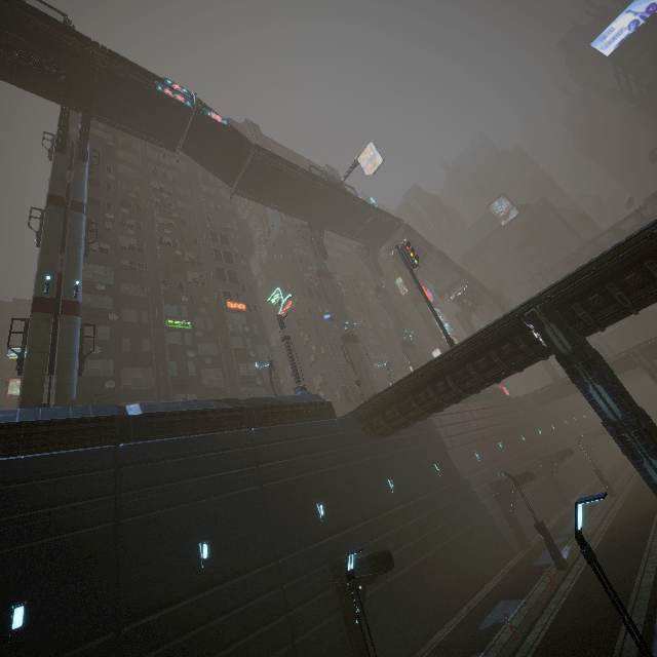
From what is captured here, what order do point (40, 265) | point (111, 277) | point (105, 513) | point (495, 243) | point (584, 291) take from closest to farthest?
point (105, 513)
point (584, 291)
point (40, 265)
point (111, 277)
point (495, 243)

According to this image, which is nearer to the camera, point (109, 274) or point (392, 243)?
point (109, 274)

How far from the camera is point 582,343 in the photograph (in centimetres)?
1541

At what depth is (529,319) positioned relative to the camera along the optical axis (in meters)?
15.5

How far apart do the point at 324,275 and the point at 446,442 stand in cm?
2201

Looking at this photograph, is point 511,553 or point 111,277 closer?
point 511,553

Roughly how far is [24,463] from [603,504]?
136 ft

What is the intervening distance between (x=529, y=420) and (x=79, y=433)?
44834 mm

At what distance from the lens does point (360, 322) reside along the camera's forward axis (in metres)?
51.2

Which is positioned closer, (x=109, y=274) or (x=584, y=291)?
(x=584, y=291)

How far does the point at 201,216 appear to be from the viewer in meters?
40.8

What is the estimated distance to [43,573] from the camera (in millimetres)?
10367

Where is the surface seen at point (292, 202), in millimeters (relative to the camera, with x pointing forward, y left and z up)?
(38188, 4236, 14619)

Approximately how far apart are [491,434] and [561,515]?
934 centimetres

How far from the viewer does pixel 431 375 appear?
18297 millimetres

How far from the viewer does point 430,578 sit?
19.1 meters

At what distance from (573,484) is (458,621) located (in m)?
30.2

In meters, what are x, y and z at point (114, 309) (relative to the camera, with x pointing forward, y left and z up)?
(26.78, 17.45, 1.55)

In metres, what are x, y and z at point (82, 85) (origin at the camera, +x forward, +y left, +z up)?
(26.12, 19.55, 19.31)

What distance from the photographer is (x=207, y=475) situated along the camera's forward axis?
14.9 meters

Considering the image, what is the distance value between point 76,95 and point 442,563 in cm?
4343

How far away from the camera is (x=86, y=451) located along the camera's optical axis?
12562 millimetres

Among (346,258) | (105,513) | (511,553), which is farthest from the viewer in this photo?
(346,258)
